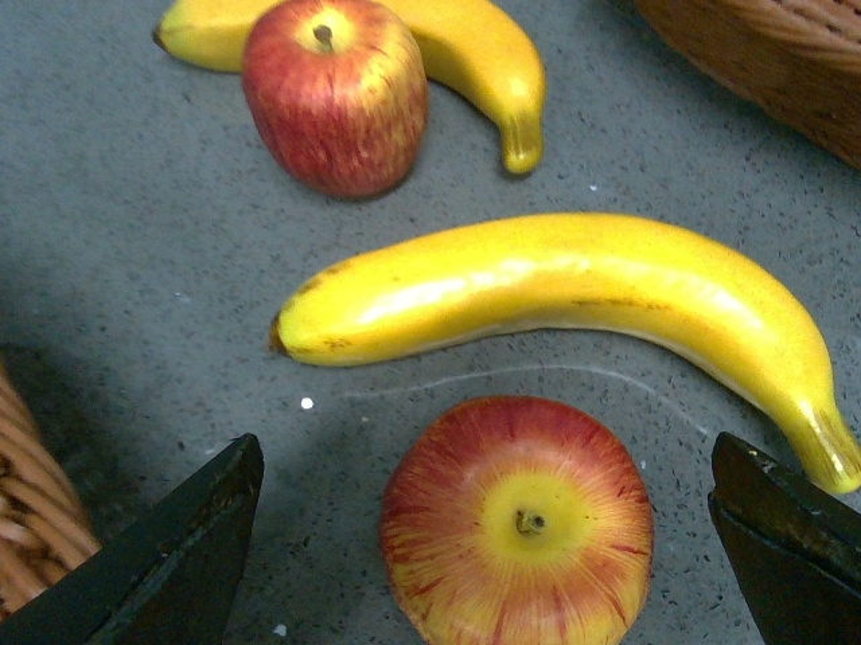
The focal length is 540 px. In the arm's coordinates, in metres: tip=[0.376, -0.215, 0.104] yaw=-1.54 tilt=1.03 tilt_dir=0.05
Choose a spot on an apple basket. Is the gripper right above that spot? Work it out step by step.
Apple basket: at (46, 538)
Going straight down, the gripper lands at: (469, 475)
Gap right in the picture: about -0.090 m
Gap up in the picture: about -0.015 m
Picture right, in the arm's axes = (cos(yaw), sin(yaw)) = (cos(-1.54), sin(-1.54)) = (0.031, -1.000)
Picture up, in the arm's axes = (-sin(yaw), cos(yaw)) = (1.000, 0.031)
Move = gap right * picture right + gap up * picture up = -0.090 * (0.031, -1.000) + (-0.015) * (1.000, 0.031) = (-0.018, 0.090) m
Target = tip + move = (0.376, -0.215) + (-0.018, 0.090) = (0.358, -0.125) m
Distance to move = sqrt((-0.018)^2 + 0.090^2) = 0.092 m
Lined up (within 0.02 m)? 0.092 >= 0.02, so no
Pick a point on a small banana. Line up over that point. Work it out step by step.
Small banana: at (653, 281)
Going straight down, the gripper lands at: (469, 475)
Gap right in the picture: about 0.063 m
Gap up in the picture: about 0.070 m
Picture right, in the arm's axes = (cos(yaw), sin(yaw)) = (cos(-1.54), sin(-1.54)) = (0.031, -1.000)
Picture up, in the arm's axes = (-sin(yaw), cos(yaw)) = (1.000, 0.031)
Move = gap right * picture right + gap up * picture up = 0.063 * (0.031, -1.000) + 0.070 * (1.000, 0.031) = (0.072, -0.061) m
Target = tip + move = (0.376, -0.215) + (0.072, -0.061) = (0.448, -0.276) m
Distance to move = sqrt(0.072^2 + (-0.061)^2) = 0.094 m
Already lined up (within 0.02 m)? 0.094 >= 0.02, so no
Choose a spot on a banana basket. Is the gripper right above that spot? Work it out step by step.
Banana basket: at (787, 54)
Going straight down, the gripper lands at: (469, 475)
Gap right in the picture: about 0.120 m
Gap up in the picture: about 0.153 m
Picture right, in the arm's axes = (cos(yaw), sin(yaw)) = (cos(-1.54), sin(-1.54)) = (0.031, -1.000)
Picture up, in the arm's axes = (-sin(yaw), cos(yaw)) = (1.000, 0.031)
Move = gap right * picture right + gap up * picture up = 0.120 * (0.031, -1.000) + 0.153 * (1.000, 0.031) = (0.157, -0.115) m
Target = tip + move = (0.376, -0.215) + (0.157, -0.115) = (0.533, -0.330) m
Distance to move = sqrt(0.157^2 + (-0.115)^2) = 0.195 m
Lined up (within 0.02 m)? 0.195 >= 0.02, so no
